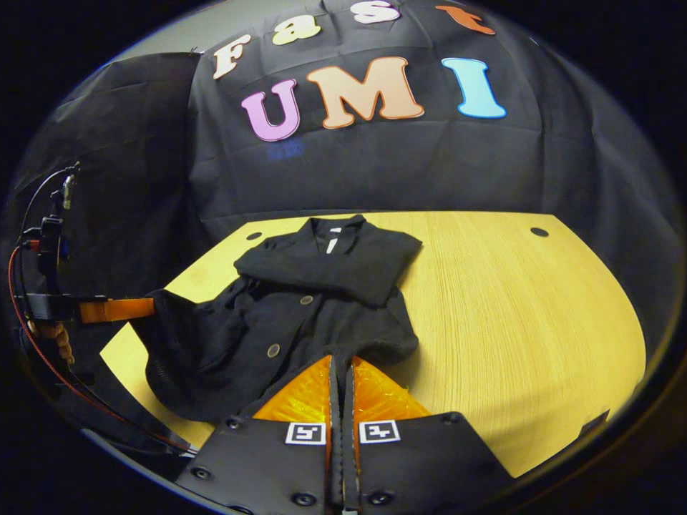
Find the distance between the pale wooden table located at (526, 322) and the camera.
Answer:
23.1 cm
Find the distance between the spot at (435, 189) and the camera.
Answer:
74.5 cm
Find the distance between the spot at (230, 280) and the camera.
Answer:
47.5 cm
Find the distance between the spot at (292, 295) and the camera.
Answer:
35.0 cm
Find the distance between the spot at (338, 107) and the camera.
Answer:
69.1 cm
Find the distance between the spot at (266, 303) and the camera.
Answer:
34.3 cm
